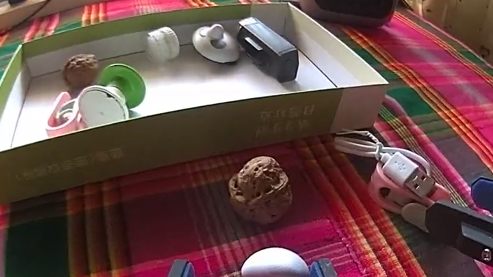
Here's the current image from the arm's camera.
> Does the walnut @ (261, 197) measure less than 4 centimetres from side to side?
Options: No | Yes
Yes
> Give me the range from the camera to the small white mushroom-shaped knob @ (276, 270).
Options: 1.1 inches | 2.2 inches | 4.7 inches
4.7 inches
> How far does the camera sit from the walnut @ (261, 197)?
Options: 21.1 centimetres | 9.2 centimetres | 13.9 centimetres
13.9 centimetres
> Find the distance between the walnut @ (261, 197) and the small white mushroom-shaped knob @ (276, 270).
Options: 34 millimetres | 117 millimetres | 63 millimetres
34 millimetres
